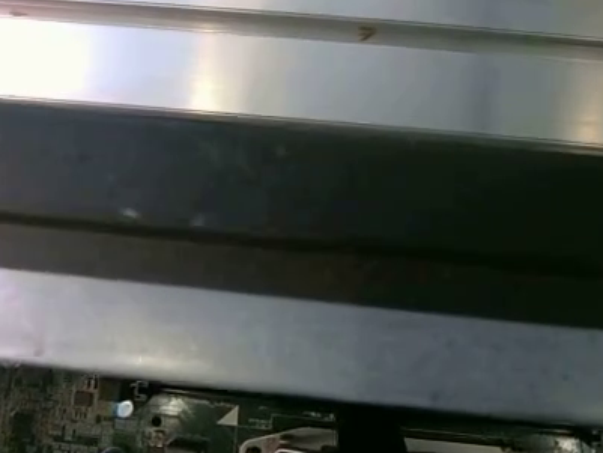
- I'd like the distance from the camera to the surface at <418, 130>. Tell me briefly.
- It's about 219 mm away.
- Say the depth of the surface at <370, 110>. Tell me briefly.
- Close to 220 mm.
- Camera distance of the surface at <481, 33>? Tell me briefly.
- The depth is 219 mm.
